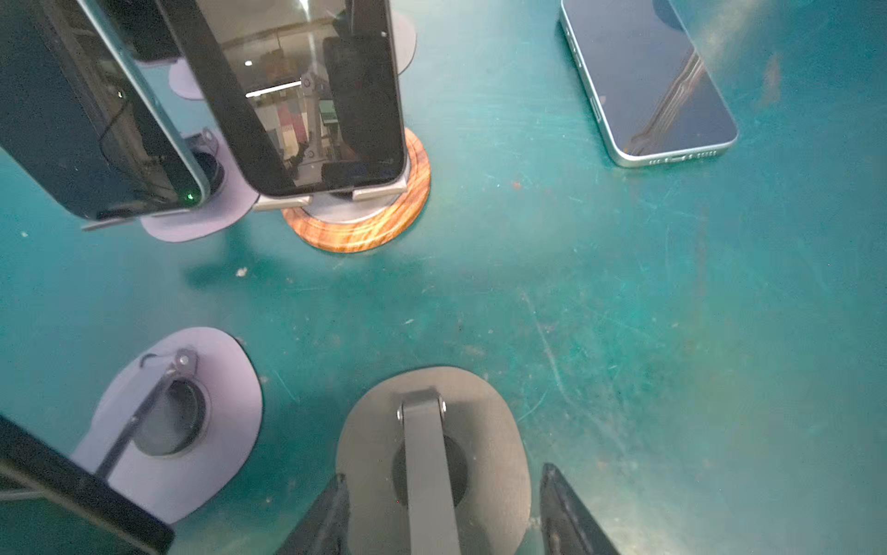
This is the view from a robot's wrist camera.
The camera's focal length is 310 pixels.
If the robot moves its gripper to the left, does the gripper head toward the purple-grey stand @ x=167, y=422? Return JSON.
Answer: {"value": true}
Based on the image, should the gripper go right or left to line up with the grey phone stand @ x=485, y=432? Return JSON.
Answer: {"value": "right"}
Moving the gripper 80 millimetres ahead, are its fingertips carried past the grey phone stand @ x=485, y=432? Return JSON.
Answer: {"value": true}
